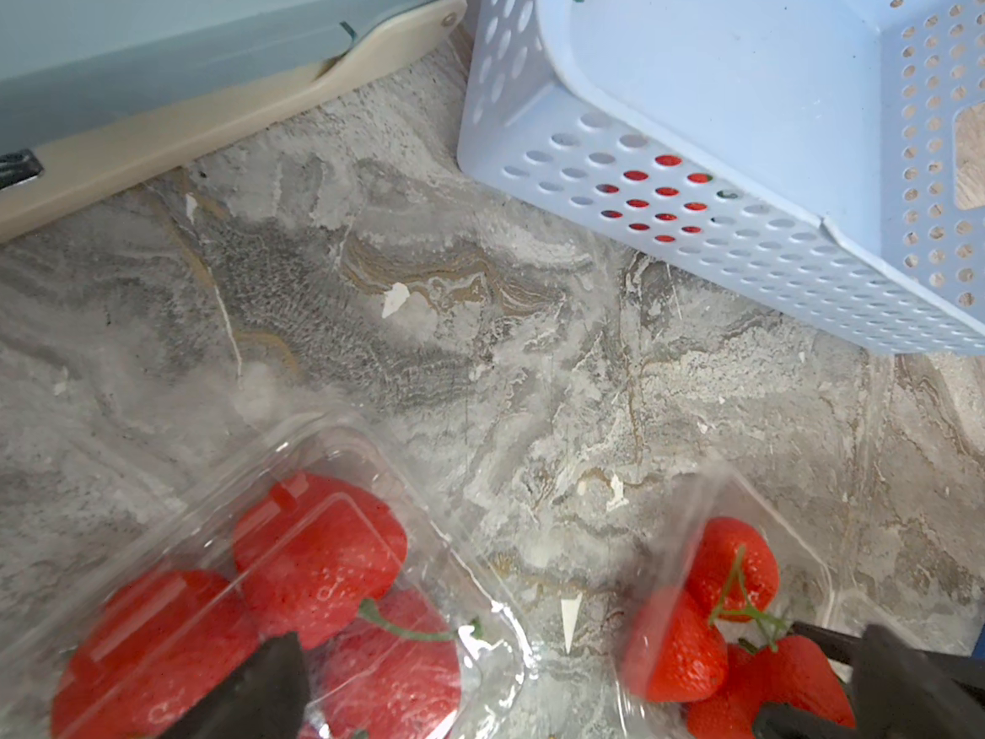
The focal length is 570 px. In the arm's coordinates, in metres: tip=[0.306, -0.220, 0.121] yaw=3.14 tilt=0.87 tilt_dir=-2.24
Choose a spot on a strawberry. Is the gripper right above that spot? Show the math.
Strawberry: at (317, 547)
Going straight down, the gripper lands at: (410, 570)
Error right in the picture ≈ -0.026 m
Error up in the picture ≈ 0.010 m
Picture right, in the arm's axes = (cos(yaw), sin(yaw)) = (cos(3.14), sin(3.14)) = (-1.000, 0.002)
Picture up, in the arm's axes = (-sin(yaw), cos(yaw)) = (-0.002, -1.000)
Move = error right · picture right + error up · picture up = -0.026 · (-1.000, 0.002) + 0.010 · (-0.002, -1.000) = (0.026, -0.010) m
New position = tip + move = (0.306, -0.220) + (0.026, -0.010) = (0.332, -0.230) m
Distance to move = √(0.026² + (-0.010)²) = 0.028 m
Lined up (within 0.02 m)? 0.028 ≥ 0.02, so no
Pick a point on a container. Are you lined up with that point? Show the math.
Container: at (767, 107)
Going straight down, the gripper lands at: (410, 570)
Error right in the picture ≈ 0.207 m
Error up in the picture ≈ 0.209 m
Picture right, in the arm's axes = (cos(yaw), sin(yaw)) = (cos(3.14), sin(3.14)) = (-1.000, 0.002)
Picture up, in the arm's axes = (-sin(yaw), cos(yaw)) = (-0.002, -1.000)
Move = error right · picture right + error up · picture up = 0.207 · (-1.000, 0.002) + 0.209 · (-0.002, -1.000) = (-0.207, -0.209) m
New position = tip + move = (0.306, -0.220) + (-0.207, -0.209) = (0.099, -0.429) m
Distance to move = √((-0.207)² + (-0.209)²) = 0.294 m
Lined up (within 0.02 m)? 0.294 ≥ 0.02, so no
